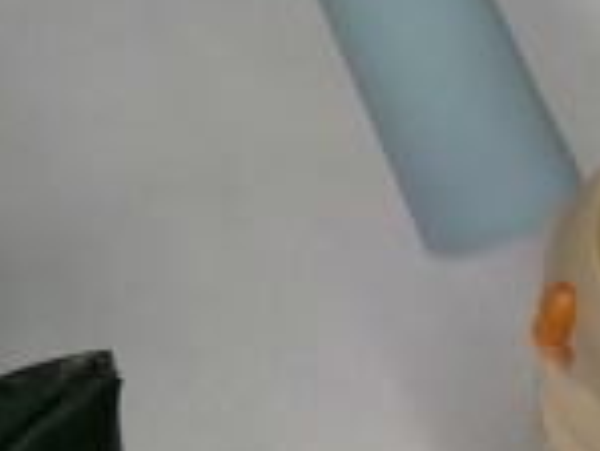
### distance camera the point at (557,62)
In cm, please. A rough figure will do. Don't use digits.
Forty-two centimetres

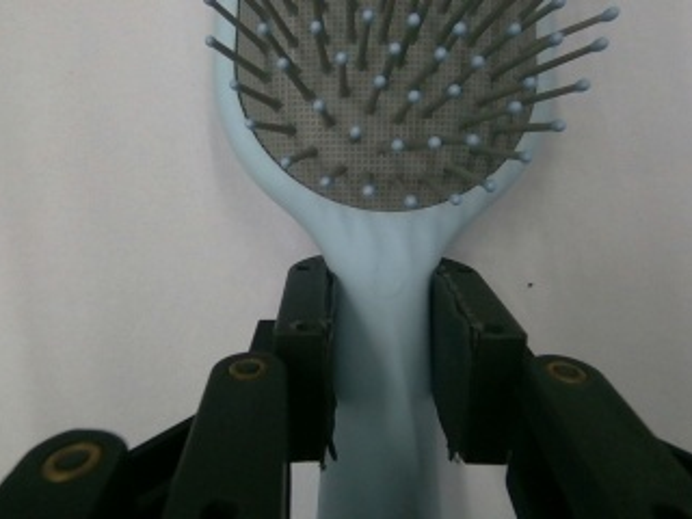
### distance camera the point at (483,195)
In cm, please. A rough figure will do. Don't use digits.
Eight centimetres

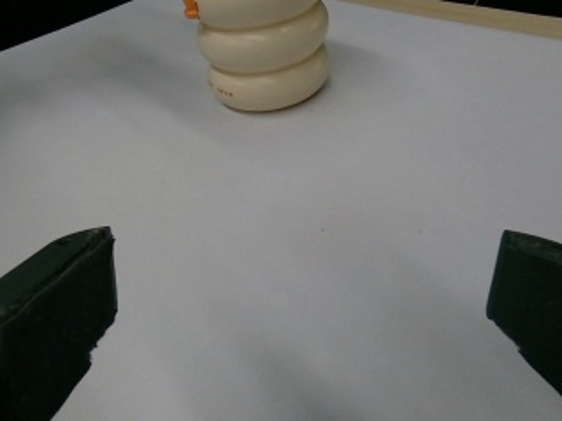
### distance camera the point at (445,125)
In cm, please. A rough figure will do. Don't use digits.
Twenty-six centimetres

